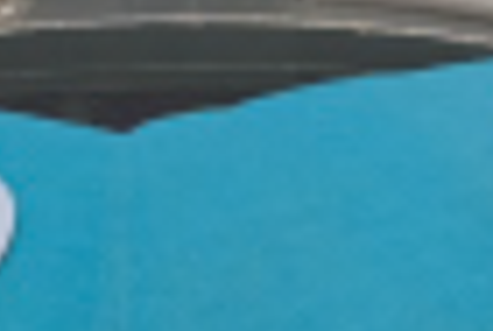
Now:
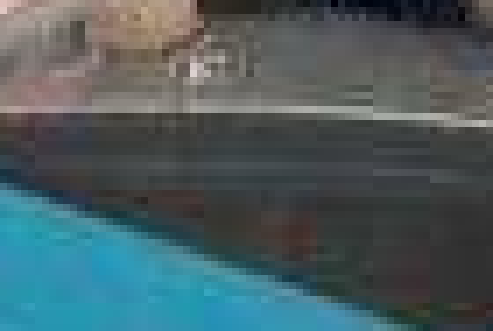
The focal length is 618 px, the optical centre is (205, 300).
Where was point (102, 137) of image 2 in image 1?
out of view
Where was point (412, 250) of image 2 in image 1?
hidden
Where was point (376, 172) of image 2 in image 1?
[139, 66]
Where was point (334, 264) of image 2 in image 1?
hidden
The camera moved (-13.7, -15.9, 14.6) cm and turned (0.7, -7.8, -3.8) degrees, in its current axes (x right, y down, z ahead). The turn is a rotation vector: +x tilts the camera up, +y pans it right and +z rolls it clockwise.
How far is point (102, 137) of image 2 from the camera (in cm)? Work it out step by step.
Same point in image 1: out of view, so can't triangulate
Depth ≈ 60.2 cm
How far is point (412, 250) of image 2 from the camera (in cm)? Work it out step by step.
Same point in image 1: hidden, so can't triangulate
Depth ≈ 65.1 cm
